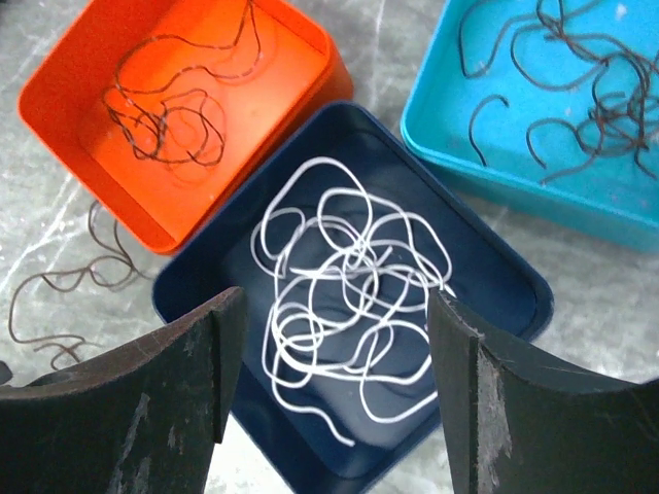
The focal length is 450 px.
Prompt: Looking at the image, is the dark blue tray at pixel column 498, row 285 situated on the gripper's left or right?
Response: Right, I think.

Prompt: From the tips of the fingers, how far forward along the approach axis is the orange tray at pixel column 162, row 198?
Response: 17.5cm forward.

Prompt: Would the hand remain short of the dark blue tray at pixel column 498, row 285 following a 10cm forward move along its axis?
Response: no

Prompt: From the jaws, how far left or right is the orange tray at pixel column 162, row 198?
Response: From here, 14.8cm left.

